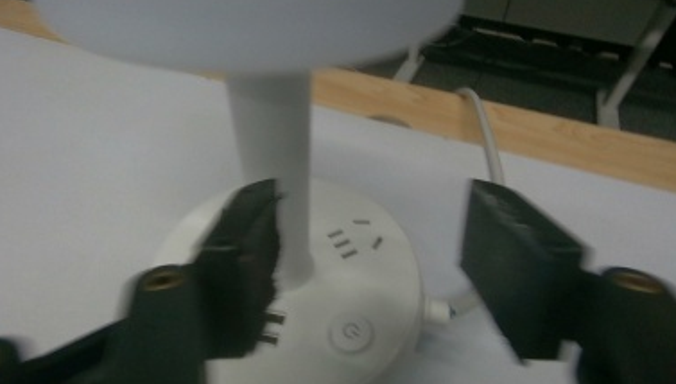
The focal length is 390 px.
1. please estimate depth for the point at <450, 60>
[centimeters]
177.9 centimeters
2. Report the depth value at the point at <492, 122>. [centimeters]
34.3 centimeters
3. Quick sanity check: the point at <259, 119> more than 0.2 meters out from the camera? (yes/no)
No
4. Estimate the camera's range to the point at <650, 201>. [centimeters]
25.3 centimeters
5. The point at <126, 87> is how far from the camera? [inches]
12.4 inches
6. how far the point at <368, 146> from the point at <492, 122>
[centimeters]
13.4 centimeters
